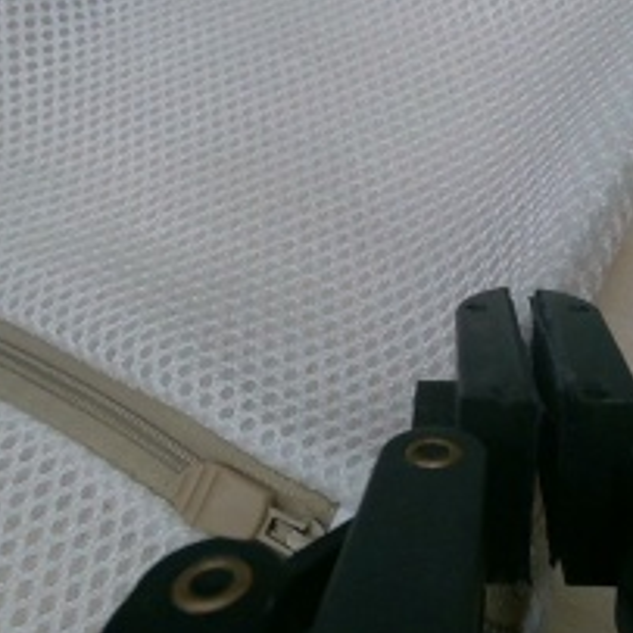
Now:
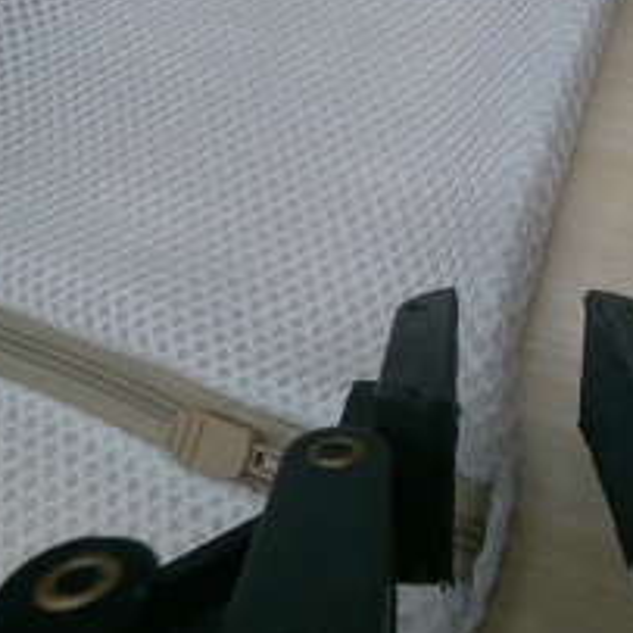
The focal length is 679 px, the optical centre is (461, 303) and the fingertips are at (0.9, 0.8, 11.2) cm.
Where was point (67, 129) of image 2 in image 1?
[111, 144]
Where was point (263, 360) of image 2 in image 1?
[290, 415]
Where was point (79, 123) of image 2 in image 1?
[124, 138]
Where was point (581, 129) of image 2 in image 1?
out of view
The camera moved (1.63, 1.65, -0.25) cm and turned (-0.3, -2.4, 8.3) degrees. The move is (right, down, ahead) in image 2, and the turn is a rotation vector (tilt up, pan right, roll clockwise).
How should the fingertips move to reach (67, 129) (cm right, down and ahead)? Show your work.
In image 1: (111, 144)
Lens distortion: small
Corrected for the turn = (111, 144) rotated by (0.3, 2.4, -8.3) degrees = (127, 193)
Disparity in y = 193 - 129 = 64 px
Pixels from centre = 193 - 303 = -110 px
Depth = (focal length * move down - pixels from centre * move ahead) / disparity = (679 * 1.65 - (-110) * (-0.25)) / 64 = (1120.35 - 27.5) / 64 = 1092.85 / 64 = 17.1 cm
Right of the camera = (x - centre x) * depth / focal length = (67 - 461) * 17.1 / 679 = -9.9 cm
Down from the camera = (y - centre y) * depth / focal length = (129 - 303) * 17.1 / 679 = -4.4 cm
Offset = (right, down, depth) - fingertips = (-9.9, -4.4, 17.1) - (0.9, 0.8, 11.2) = (-10.8, -5.2, 5.9) cm
If I closed now, would that point be between the fingertips? no
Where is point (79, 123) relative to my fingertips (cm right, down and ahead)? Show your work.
In image 1: (124, 138)
Lens distortion: small
Corrected for the turn = (124, 138) rotated by (0.3, 2.4, -8.3) degrees = (138, 185)
Disparity in y = 185 - 123 = 62 px
Pixels from centre = 185 - 303 = -118 px
Depth = (focal length * move down - pixels from centre * move ahead) / disparity = (679 * 1.65 - (-118) * (-0.25)) / 62 = (1120.35 - 29.5) / 62 = 1090.85 / 62 = 17.6 cm
Right of the camera = (x - centre x) * depth / focal length = (79 - 461) * 17.6 / 679 = -9.9 cm
Down from the camera = (y - centre y) * depth / focal length = (123 - 303) * 17.6 / 679 = -4.7 cm
Offset = (right, down, depth) - fingertips = (-9.9, -4.7, 17.6) - (0.9, 0.8, 11.2) = (-10.8, -5.5, 6.4) cm
If I closed now, would that point be between the fingertips? no
